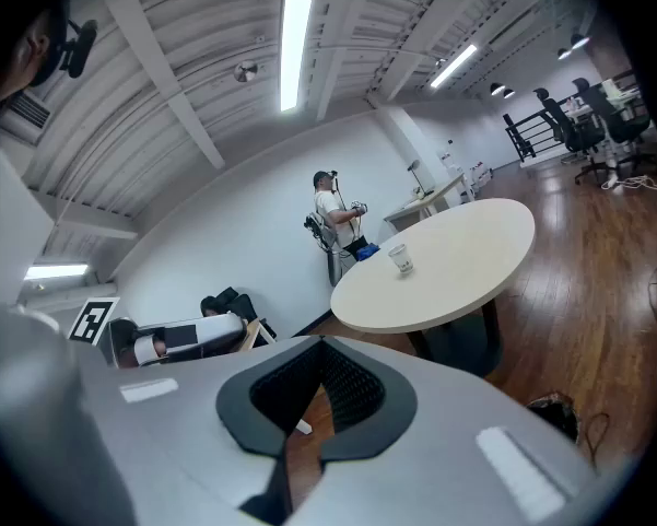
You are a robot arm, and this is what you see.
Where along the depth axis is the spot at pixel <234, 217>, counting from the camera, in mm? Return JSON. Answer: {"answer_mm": 1885}
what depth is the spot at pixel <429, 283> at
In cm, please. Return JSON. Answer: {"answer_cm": 40.6}
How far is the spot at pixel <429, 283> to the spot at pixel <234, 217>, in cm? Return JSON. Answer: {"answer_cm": 218.0}
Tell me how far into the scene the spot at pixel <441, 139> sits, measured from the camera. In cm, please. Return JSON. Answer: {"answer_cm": 263.6}
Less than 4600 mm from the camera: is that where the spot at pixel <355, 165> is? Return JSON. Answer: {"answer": true}
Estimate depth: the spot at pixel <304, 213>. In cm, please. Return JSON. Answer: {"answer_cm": 208.0}
